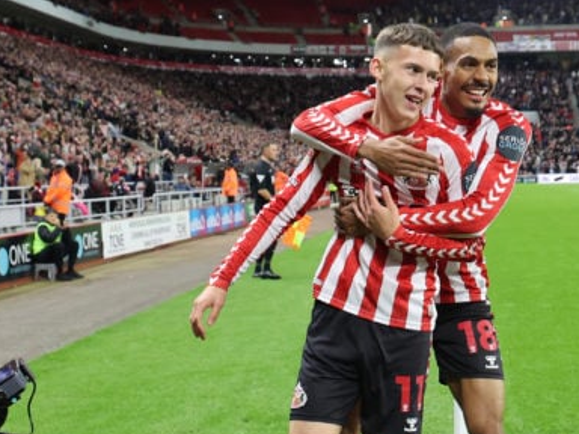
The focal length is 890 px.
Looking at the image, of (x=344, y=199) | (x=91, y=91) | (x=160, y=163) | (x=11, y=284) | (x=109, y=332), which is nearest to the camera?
(x=344, y=199)

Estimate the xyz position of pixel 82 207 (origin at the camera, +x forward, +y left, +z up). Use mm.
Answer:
(21677, 5126, 235)

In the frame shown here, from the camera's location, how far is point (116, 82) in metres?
48.4

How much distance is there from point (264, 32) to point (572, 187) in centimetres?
2520

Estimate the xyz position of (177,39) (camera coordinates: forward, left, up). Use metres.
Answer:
(59.45, 7.55, 11.74)

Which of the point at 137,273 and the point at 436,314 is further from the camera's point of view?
the point at 137,273

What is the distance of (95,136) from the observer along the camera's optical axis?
1384 inches

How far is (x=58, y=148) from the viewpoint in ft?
93.3

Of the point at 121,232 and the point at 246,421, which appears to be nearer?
the point at 246,421

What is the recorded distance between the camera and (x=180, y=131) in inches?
1790

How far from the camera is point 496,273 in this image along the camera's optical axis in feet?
47.7

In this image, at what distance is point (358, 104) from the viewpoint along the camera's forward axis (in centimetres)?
353

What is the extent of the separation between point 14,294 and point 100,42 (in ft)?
142

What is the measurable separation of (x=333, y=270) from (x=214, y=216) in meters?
25.8

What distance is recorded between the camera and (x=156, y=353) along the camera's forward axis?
9328mm

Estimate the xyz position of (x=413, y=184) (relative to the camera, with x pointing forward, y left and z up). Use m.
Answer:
(3.47, -0.47, 0.12)

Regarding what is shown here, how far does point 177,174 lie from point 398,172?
113ft

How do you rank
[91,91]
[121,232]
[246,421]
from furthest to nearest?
1. [91,91]
2. [121,232]
3. [246,421]

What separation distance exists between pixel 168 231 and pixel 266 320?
13.7 metres

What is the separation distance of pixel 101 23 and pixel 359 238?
51.7 m

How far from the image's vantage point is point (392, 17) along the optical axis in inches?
2450

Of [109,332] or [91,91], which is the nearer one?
[109,332]

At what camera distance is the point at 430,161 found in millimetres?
3097
